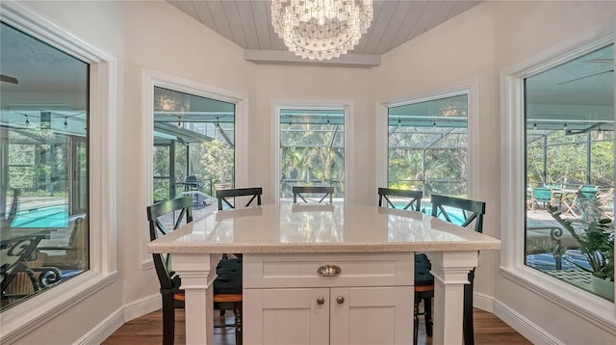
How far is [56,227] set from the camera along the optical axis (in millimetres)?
1759

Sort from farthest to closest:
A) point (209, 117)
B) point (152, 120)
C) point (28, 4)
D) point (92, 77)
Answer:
1. point (209, 117)
2. point (152, 120)
3. point (92, 77)
4. point (28, 4)

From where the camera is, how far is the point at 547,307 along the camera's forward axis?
73.5 inches

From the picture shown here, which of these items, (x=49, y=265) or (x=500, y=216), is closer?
(x=49, y=265)

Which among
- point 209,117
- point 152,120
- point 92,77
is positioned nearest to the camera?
point 92,77

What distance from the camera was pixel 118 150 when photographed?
2176mm

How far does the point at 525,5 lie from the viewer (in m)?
2.04

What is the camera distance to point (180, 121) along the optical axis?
2.73 metres

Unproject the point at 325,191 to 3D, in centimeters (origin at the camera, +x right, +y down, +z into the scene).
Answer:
(18, 19, 277)

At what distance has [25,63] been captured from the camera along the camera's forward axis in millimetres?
1526

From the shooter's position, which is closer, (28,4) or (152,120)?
(28,4)

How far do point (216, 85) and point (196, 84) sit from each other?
0.23 meters

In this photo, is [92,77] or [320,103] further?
[320,103]

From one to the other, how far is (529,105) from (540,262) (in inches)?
47.2

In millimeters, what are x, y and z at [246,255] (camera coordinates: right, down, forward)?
(-253, 345, 1152)

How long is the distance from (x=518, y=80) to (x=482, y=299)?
185 cm

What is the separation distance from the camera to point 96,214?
79.5 inches

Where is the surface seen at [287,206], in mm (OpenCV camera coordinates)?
(-161, 266, 2164)

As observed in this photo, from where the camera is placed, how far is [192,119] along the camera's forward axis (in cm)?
283

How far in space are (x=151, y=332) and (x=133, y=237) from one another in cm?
74

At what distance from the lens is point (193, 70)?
2.68 meters

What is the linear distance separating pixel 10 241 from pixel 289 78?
2.73 meters

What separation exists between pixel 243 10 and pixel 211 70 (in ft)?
2.25
